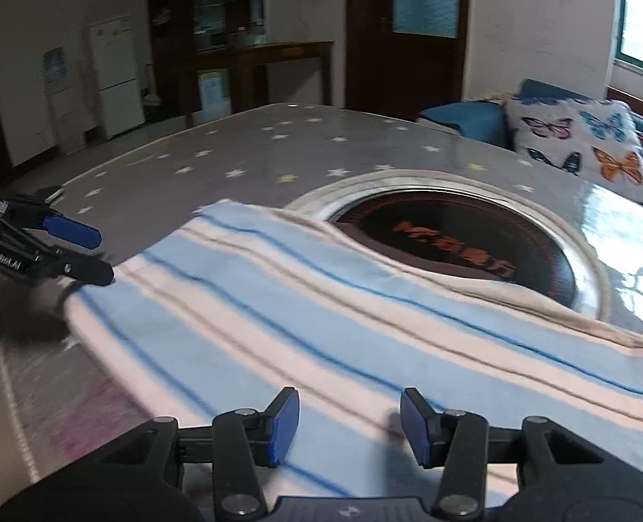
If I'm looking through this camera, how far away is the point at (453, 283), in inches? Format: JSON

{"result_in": 10.3}

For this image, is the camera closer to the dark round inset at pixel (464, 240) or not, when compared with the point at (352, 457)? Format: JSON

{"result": false}

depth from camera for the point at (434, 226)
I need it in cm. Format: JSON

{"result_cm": 34.9}

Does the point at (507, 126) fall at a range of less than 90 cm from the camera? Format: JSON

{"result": false}

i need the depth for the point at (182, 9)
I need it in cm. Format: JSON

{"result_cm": 349.3}

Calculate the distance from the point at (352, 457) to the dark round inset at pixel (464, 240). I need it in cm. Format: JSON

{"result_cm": 23.6}

